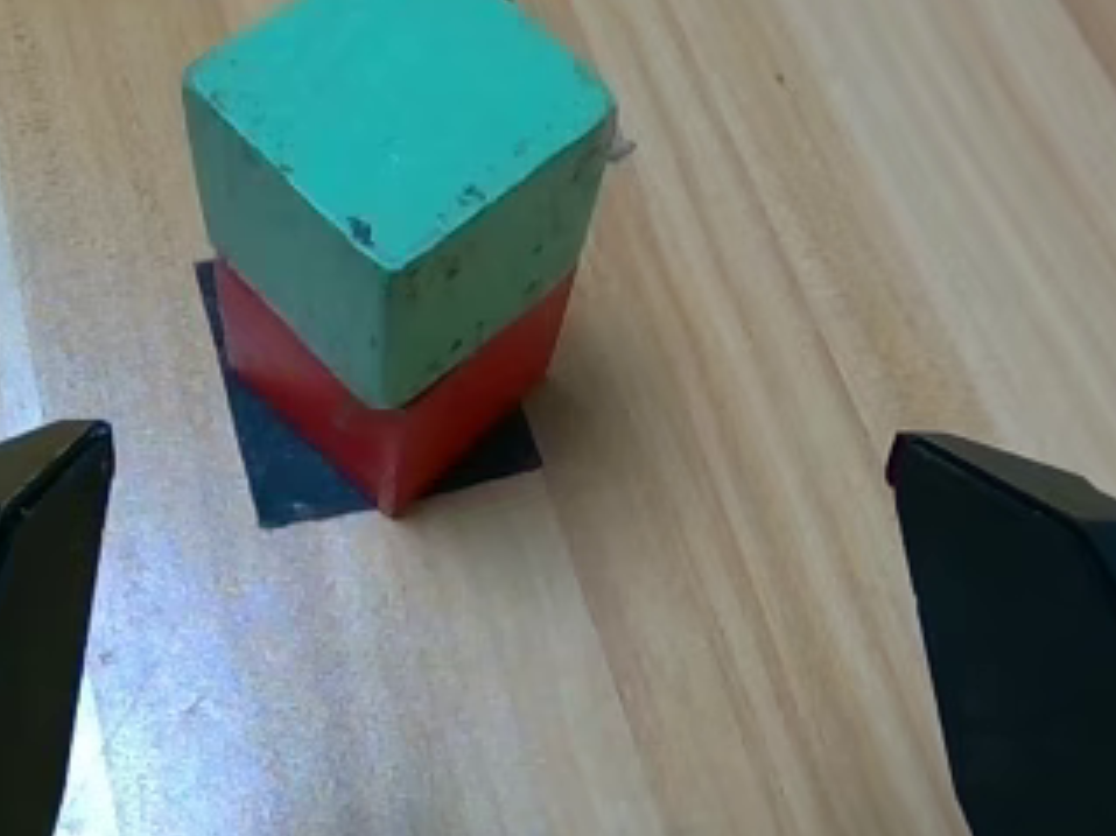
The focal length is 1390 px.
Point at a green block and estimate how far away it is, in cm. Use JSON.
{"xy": [397, 145], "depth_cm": 17.3}
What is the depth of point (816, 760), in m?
0.209
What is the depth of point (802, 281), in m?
0.251
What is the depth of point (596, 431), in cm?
23.8
